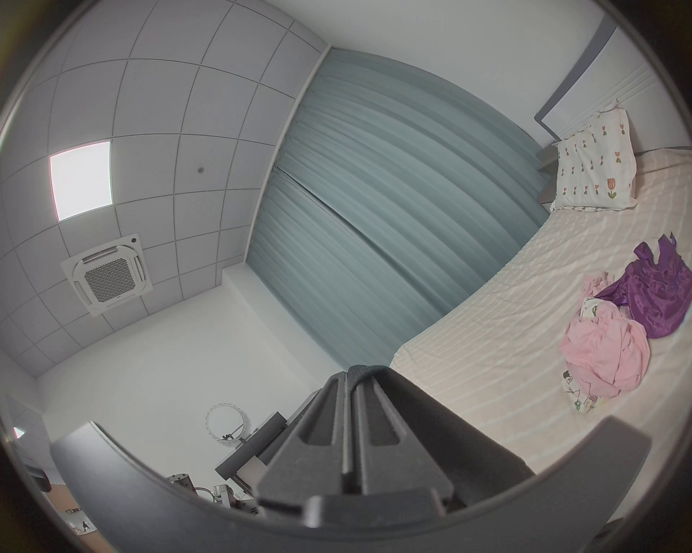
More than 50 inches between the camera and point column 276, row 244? yes
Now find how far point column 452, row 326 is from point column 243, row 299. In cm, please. approx. 274.5 centimeters
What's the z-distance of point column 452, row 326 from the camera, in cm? approx. 107.4 centimeters
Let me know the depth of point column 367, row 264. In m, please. approx. 1.884 meters
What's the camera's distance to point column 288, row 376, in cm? approx. 245.6 centimeters
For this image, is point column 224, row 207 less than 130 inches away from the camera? yes
